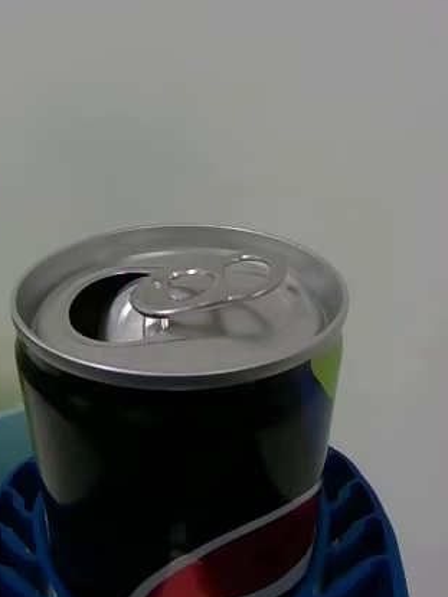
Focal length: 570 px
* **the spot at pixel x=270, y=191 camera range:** 13.3 inches.
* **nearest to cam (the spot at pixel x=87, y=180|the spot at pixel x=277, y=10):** The spot at pixel x=277, y=10.
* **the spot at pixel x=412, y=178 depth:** 11.7 inches.
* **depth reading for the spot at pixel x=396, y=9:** 10.9 inches.
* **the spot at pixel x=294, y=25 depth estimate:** 11.8 inches.
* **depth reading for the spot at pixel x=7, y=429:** 14.5 inches.
